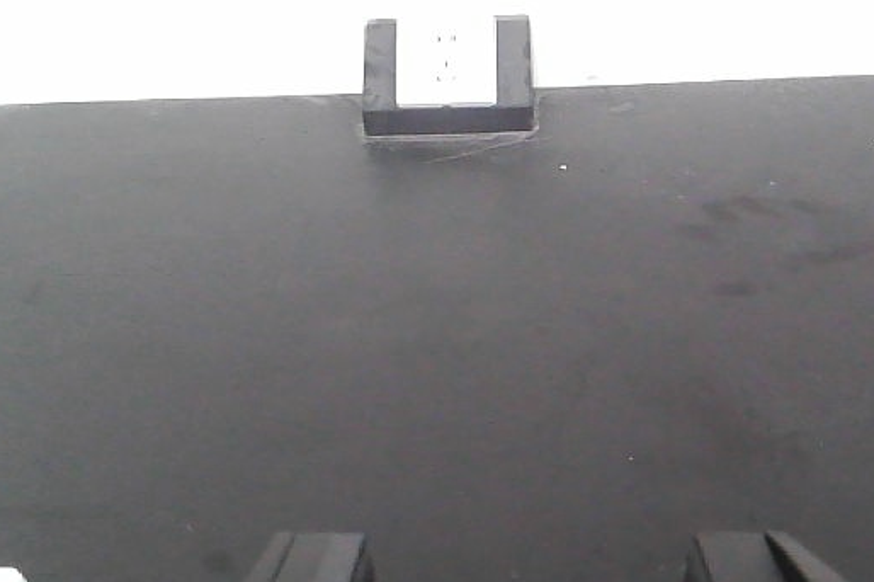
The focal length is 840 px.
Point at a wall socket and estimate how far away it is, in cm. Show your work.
Location: (448, 57)
Edge pixels: (397, 61), (497, 61)
Size in pixels = 497 − 397 = 100 px
Actual size ≈ 8.6 cm
Depth = focal length × actual size / size in pixels = 840 × 8.6 / 100 = 72.2 cm
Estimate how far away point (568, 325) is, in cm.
52.6
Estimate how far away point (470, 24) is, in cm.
72.9
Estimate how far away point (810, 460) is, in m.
0.437
